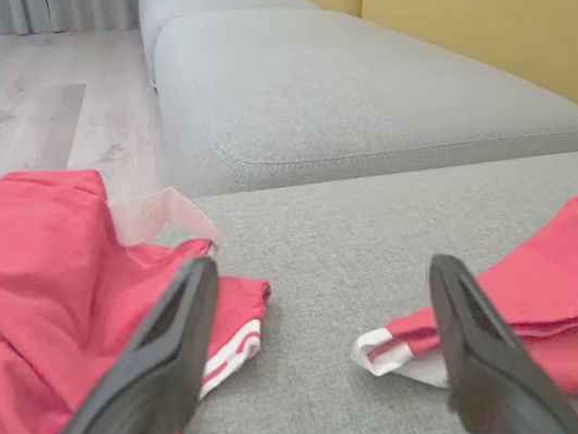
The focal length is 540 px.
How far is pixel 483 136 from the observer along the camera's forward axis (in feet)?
2.123

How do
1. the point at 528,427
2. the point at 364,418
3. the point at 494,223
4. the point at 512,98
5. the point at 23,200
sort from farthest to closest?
the point at 512,98, the point at 494,223, the point at 23,200, the point at 364,418, the point at 528,427

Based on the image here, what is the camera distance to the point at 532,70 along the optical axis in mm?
899

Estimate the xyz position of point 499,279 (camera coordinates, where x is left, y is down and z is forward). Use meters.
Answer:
(-0.106, 0.031, 0.261)

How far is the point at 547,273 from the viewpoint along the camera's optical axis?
25.3cm

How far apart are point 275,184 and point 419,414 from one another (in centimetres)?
40.4

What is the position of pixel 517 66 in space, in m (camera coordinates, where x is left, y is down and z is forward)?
(-0.411, -0.271, 0.939)

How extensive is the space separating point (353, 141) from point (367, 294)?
365 millimetres

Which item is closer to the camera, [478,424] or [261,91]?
[478,424]

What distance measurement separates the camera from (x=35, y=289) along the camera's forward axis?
0.219m

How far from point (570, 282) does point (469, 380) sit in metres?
0.193

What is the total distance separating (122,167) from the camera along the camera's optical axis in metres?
1.427

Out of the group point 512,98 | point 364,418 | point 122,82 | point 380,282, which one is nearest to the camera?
point 364,418

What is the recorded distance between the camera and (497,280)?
0.860ft

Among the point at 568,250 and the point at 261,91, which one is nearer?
the point at 568,250

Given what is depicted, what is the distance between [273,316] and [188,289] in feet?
0.588

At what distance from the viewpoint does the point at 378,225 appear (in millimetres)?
352

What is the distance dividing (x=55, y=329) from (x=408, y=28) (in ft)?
4.241

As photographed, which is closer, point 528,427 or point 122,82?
point 528,427

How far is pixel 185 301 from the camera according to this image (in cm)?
8.8

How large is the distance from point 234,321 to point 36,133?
1.655 metres

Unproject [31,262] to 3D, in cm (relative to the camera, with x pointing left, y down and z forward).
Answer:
(10.5, 1.9, 22.2)

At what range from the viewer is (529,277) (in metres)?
0.254
